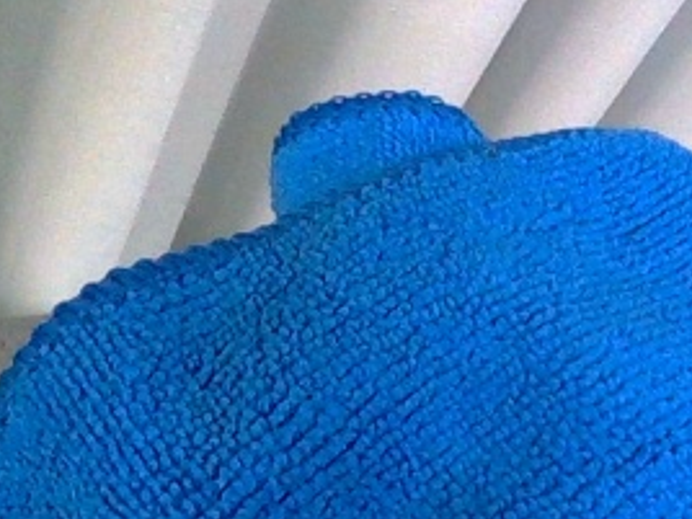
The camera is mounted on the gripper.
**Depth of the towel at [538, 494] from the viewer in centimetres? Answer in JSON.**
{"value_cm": 11.1}

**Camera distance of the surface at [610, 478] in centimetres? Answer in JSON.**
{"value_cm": 11.2}

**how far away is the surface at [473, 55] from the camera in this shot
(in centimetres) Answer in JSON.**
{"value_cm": 55.4}

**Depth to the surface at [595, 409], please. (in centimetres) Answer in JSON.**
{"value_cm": 11.6}

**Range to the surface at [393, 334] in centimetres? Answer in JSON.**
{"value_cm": 11.9}

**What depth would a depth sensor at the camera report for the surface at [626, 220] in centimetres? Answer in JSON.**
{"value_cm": 13.5}

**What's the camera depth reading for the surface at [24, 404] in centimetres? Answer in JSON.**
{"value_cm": 12.0}

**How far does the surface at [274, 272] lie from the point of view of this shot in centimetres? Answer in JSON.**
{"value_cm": 12.7}

